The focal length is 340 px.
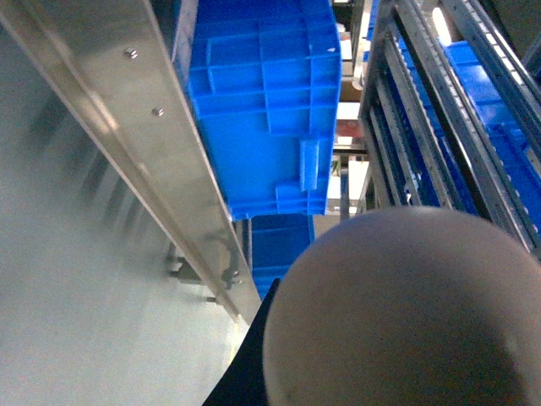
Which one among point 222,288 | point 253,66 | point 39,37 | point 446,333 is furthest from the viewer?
point 222,288

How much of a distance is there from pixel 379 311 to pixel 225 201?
0.45 m

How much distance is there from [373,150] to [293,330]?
1315 mm

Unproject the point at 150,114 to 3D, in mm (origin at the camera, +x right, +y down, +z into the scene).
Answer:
(-108, -81, 285)

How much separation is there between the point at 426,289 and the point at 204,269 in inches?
20.76

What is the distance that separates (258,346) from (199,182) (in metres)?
0.28

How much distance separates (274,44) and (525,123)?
435 mm

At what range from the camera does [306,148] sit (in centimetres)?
40.1

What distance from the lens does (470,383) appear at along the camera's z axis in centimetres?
6.4

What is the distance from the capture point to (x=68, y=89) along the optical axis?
0.824 ft

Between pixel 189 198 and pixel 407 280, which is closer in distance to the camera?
pixel 407 280

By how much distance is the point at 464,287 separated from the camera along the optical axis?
0.07m

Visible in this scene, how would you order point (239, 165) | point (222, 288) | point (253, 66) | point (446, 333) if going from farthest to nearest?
point (222, 288) > point (239, 165) > point (253, 66) > point (446, 333)

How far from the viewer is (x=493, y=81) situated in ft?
1.97

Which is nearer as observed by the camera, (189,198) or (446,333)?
(446,333)

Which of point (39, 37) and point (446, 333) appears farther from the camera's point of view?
point (39, 37)

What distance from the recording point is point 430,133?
2.996ft

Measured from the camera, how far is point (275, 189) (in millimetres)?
482

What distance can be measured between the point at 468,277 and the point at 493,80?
2.206ft

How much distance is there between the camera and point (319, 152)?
422mm

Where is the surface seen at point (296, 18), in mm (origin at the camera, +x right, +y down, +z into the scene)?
(19, -208, 366)

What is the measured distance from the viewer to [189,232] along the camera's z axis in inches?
17.78

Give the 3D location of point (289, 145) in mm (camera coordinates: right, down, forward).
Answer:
(13, -78, 413)
